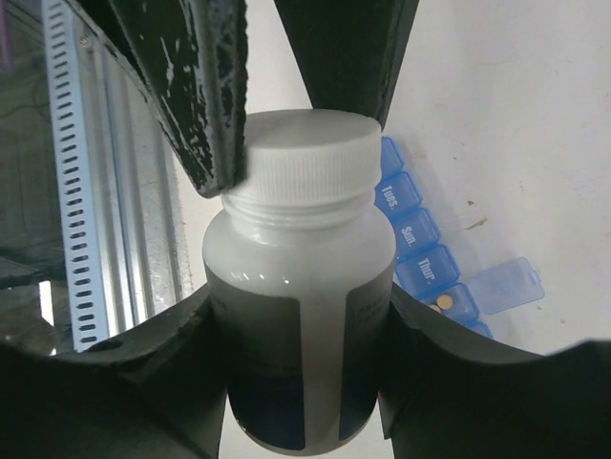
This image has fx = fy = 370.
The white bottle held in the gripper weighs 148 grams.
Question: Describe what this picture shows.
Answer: A dark gripper holds a white bottle with a ribbed cap above a pale surface, with a blue pill organizer behind it and a slotted metal rail to the left.

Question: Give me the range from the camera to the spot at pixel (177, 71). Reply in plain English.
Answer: I'd estimate 0.063 m.

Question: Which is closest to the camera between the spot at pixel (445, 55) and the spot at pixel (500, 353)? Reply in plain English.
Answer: The spot at pixel (500, 353) is the nearer one.

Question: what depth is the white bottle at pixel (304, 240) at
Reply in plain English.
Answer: Looks like 0.078 m.

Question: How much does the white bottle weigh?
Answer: 148 grams

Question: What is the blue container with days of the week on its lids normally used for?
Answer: It is used to sort pills by the day they should be taken.

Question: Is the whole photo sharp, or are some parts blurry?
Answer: The image is somewhat soft, with the dark gripper parts near the bottom edge looking blurry.

